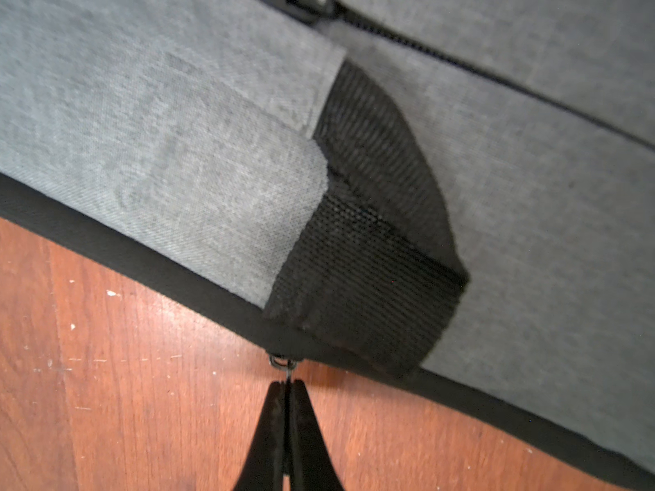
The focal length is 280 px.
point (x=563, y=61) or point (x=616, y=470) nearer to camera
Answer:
point (x=563, y=61)
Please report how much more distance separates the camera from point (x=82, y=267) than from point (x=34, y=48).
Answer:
3.5 centimetres
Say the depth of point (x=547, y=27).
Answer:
7.5 centimetres
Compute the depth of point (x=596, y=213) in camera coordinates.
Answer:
8.6 centimetres
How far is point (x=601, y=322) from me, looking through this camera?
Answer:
9.3 centimetres
